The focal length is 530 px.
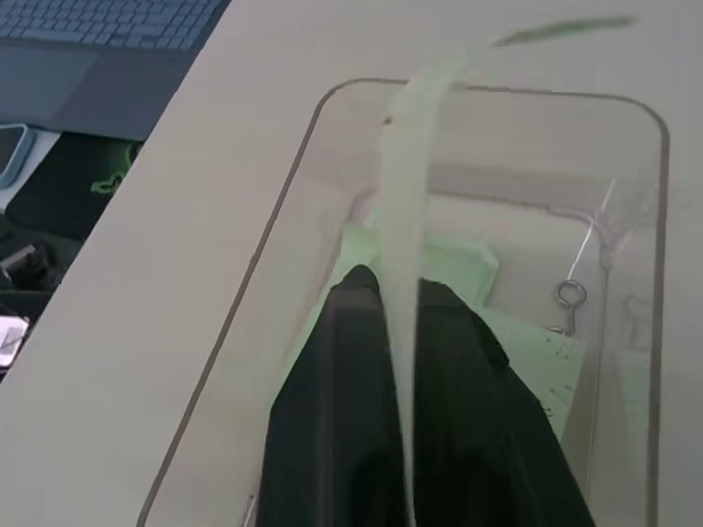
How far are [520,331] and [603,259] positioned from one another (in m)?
0.046

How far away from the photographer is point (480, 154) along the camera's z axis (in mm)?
229

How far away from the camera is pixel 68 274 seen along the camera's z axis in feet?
0.808

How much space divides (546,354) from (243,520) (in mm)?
112

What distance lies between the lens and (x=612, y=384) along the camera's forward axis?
0.174 meters

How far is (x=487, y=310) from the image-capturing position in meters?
0.196

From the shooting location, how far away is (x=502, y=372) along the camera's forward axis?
0.068m

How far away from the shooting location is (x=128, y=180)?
0.875 ft

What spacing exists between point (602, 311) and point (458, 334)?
14.1 cm

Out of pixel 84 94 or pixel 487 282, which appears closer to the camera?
pixel 487 282

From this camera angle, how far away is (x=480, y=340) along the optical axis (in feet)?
0.232

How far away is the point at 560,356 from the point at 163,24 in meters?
0.489

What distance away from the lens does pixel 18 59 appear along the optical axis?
0.530 m

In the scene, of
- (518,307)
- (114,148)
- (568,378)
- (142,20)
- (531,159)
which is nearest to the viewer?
(568,378)

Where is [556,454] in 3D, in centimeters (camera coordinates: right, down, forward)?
(2.4, 2.2, 6.2)

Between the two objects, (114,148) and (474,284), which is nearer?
(474,284)

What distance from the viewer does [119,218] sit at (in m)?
0.256

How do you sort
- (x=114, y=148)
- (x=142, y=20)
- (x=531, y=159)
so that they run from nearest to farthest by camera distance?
(x=531, y=159)
(x=114, y=148)
(x=142, y=20)

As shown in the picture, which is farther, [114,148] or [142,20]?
[142,20]

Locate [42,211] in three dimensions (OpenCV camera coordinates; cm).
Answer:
(-26.0, -4.4, 43.0)

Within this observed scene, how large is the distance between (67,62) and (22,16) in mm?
134

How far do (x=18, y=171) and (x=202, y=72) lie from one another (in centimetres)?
27.4

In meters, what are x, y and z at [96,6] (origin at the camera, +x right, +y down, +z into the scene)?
(-0.274, -0.278, 0.543)
